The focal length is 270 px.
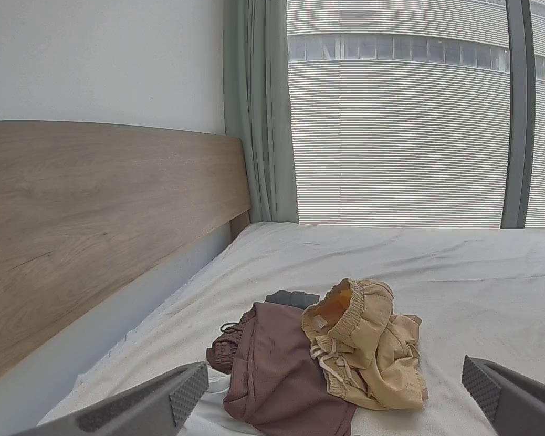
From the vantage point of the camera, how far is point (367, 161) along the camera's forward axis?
147.7 centimetres

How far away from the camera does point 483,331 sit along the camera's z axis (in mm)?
474

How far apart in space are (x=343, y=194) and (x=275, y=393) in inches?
51.82

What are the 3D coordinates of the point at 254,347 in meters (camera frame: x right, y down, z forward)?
(-0.037, 0.219, 0.441)

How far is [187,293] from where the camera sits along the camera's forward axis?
0.774 meters

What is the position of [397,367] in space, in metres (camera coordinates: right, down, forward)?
(0.201, 0.253, 0.385)

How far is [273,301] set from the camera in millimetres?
636

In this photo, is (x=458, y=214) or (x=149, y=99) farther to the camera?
(x=458, y=214)

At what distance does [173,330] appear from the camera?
0.602 meters

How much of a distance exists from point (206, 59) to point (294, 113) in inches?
22.32

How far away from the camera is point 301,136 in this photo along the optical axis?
1.540m

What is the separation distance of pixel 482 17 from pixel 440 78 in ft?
1.796

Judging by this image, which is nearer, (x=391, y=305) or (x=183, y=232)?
(x=391, y=305)

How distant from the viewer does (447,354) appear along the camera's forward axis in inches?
17.24

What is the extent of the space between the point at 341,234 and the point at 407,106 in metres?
0.838

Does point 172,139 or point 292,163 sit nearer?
point 172,139

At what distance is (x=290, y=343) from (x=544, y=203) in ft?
5.865

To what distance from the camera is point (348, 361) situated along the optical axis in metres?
0.411

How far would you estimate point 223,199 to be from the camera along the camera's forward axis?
4.072ft

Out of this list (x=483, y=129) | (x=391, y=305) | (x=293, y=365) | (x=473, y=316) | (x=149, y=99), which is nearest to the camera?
(x=293, y=365)

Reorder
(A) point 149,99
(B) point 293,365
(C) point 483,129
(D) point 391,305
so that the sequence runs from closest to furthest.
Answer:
(B) point 293,365
(D) point 391,305
(A) point 149,99
(C) point 483,129

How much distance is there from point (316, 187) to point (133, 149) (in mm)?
1067

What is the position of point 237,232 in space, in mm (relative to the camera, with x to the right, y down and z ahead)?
(-186, 75, 1458)
